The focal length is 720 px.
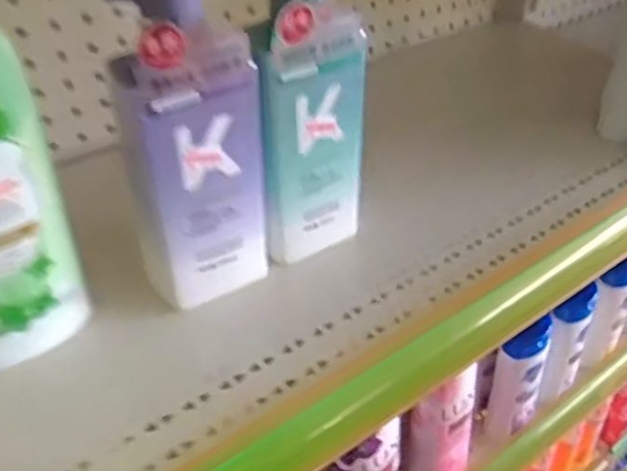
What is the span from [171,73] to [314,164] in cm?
12.9

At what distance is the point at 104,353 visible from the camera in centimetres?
49.5

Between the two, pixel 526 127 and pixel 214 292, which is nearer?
pixel 214 292

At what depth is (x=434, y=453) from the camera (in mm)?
650

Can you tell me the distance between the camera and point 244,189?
482 millimetres

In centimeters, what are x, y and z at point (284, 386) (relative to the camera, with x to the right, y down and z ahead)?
(-1.7, 9.6, 45.5)

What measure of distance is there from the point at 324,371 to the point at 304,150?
0.489ft

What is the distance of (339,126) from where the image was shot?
506mm

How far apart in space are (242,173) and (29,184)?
12.2 cm

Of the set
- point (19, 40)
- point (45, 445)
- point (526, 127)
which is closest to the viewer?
point (19, 40)

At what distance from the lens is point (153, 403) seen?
50.2 centimetres

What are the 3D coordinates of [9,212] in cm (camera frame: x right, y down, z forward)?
(-16.1, -1.1, 42.0)

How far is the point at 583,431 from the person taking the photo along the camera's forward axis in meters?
0.96

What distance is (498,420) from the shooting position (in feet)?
2.38

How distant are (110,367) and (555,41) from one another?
56.3cm

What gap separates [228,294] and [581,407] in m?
0.51

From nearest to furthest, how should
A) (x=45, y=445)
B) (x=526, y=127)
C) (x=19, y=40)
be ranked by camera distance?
(x=19, y=40) → (x=45, y=445) → (x=526, y=127)

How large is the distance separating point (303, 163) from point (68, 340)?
0.627ft

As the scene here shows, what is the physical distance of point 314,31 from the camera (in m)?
0.45

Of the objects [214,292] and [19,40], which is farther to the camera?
[214,292]

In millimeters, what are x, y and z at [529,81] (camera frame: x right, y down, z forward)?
(238, -169, 781)

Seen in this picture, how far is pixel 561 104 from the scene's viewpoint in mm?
747

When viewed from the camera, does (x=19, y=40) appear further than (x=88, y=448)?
No
